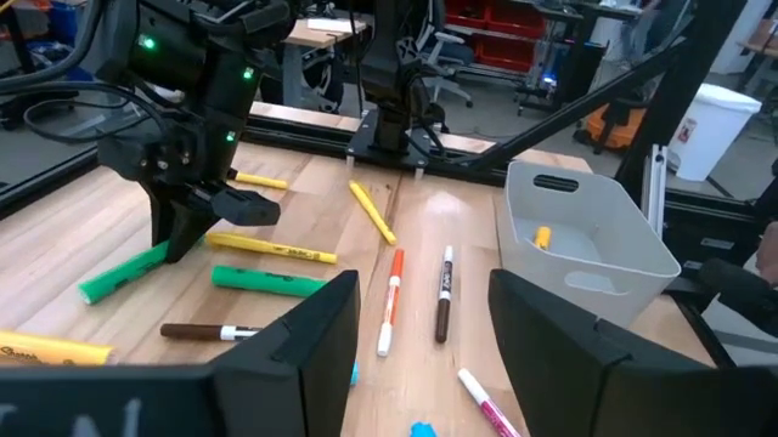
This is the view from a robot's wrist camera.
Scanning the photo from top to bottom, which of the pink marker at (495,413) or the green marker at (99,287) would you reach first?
the green marker
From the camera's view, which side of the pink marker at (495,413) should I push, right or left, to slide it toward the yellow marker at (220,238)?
right
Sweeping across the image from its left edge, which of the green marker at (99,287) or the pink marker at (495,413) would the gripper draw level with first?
the green marker
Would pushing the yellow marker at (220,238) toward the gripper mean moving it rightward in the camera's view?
yes
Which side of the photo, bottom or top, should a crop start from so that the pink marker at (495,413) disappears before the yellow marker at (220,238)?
bottom
